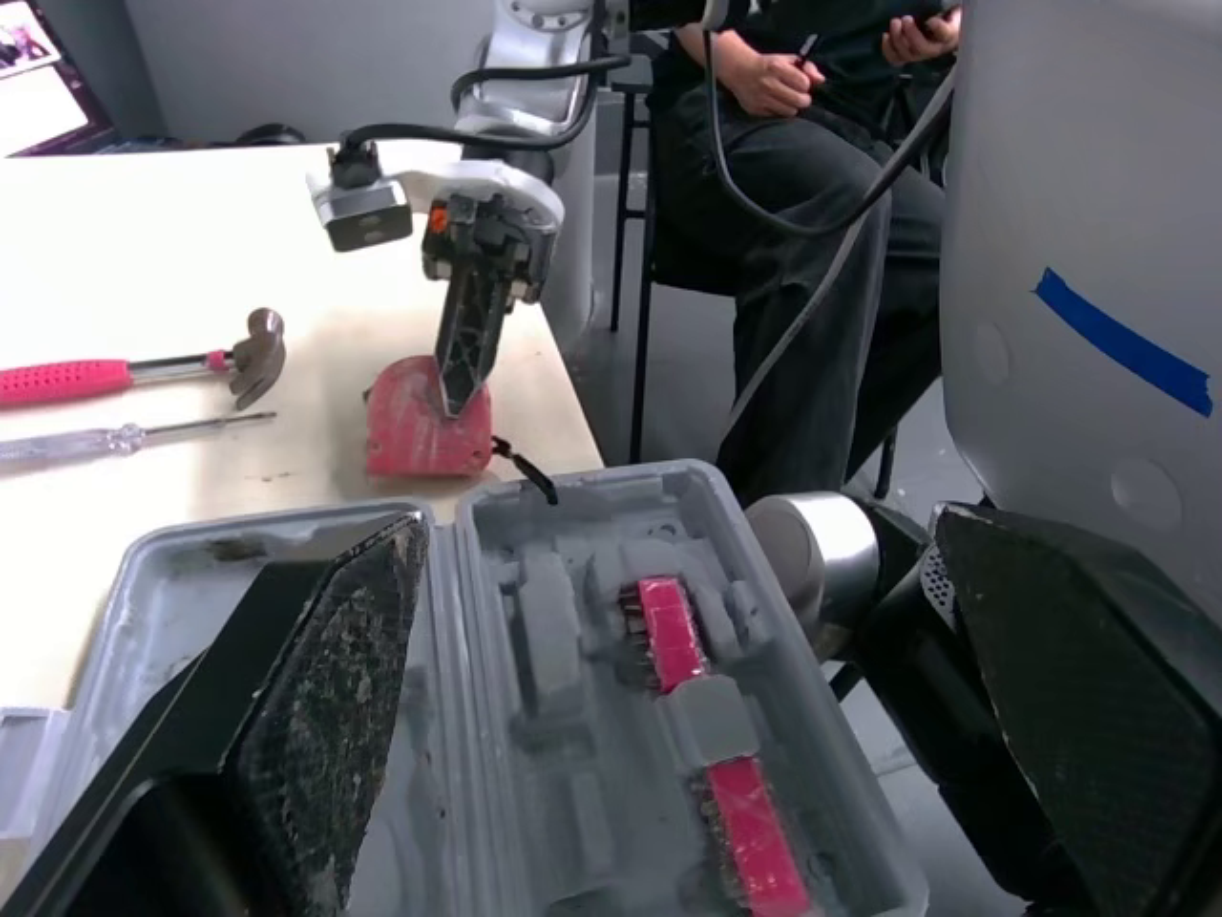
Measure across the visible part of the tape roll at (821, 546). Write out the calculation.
True size ≈ 7.0 cm
Edge pixels: (796, 496), (855, 614)
Size in pixels = √((855 − 796)² + (614 − 496)²) = 132 px
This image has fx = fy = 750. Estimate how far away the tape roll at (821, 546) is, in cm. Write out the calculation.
Depth = focal length × true size ÷ size in pixels = 750 × 7.0 ÷ 132 = 39.8 cm
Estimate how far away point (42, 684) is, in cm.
25.1
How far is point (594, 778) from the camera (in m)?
0.235
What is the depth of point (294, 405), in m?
0.376
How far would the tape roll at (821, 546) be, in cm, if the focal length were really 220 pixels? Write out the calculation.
Depth = focal length × true size ÷ size in pixels = 220 × 7.0 ÷ 132 = 11.7 cm
